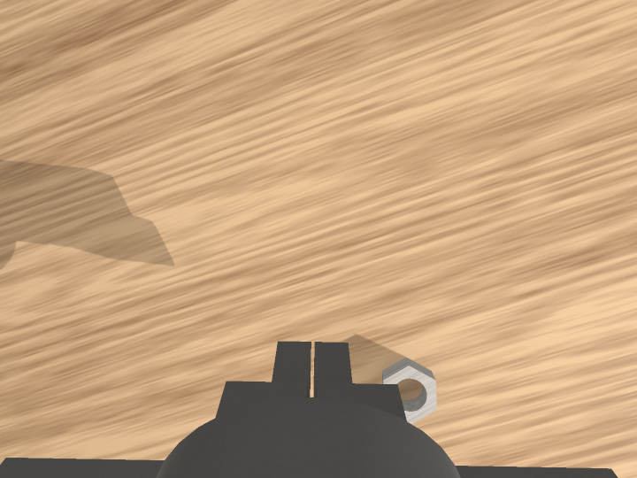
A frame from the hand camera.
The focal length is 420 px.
the nut @ (x=426, y=394) to the spot at pixel (x=603, y=265) dist ... 8.2 centimetres
the nut @ (x=426, y=394) distance to camera ... 15.5 centimetres
est. distance the spot at pixel (x=534, y=227) to the spot at pixel (x=98, y=296) ... 17.9 centimetres
greater camera distance (the spot at pixel (x=534, y=227), the spot at pixel (x=3, y=253)) ... the spot at pixel (x=3, y=253)
